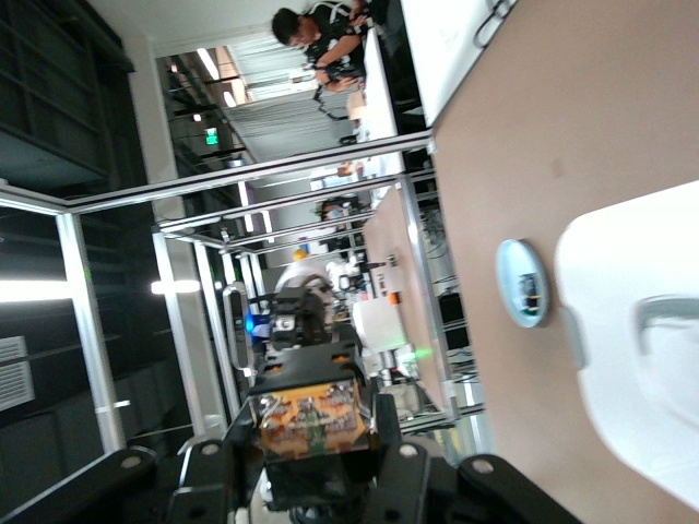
Query: In this picture, how far from the camera is the switch located at (309, 419) in millimetres? Just the number.
Result: 129
Query: Under 200 mm from the camera, the spot at (316, 442)? Return a boolean.
Result: true
Query: The spot at (519, 349) — depth in millimetres? Just the number.
Result: 986
Query: Please report the distance between the lens and the spot at (310, 316). Give it in millimetres. Just the number.
Result: 393
